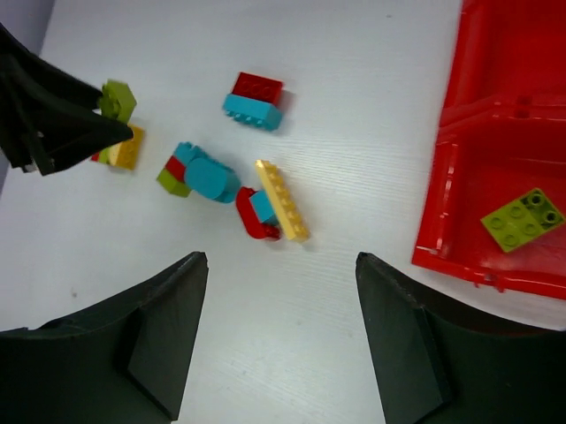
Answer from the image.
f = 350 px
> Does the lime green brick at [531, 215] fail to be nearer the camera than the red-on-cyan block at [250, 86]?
no
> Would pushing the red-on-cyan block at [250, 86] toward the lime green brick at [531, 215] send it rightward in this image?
yes
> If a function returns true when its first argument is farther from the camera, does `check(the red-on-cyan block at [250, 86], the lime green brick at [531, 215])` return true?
yes
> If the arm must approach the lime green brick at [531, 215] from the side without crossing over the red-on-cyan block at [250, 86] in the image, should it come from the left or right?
right
